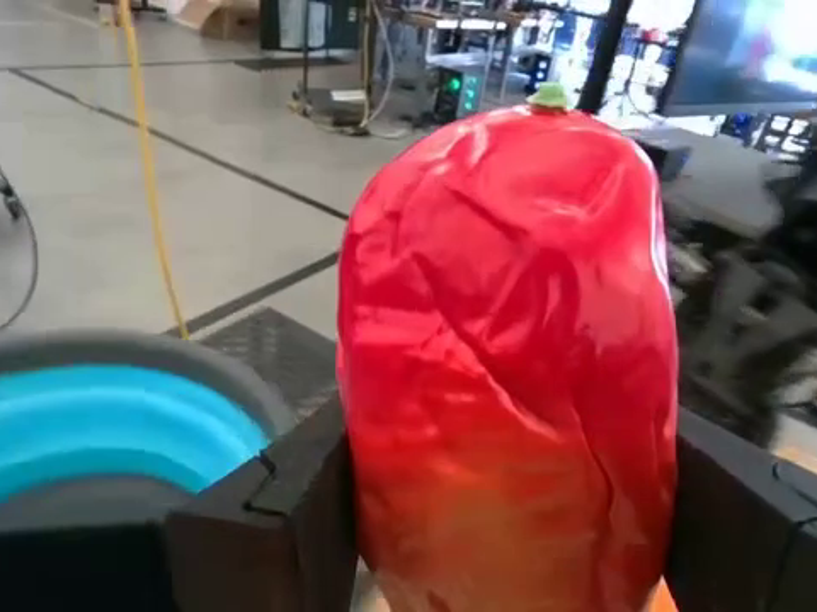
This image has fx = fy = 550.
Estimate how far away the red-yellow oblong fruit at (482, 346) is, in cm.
7.6
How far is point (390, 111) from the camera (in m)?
4.782
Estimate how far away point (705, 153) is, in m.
1.145
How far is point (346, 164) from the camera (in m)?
3.660
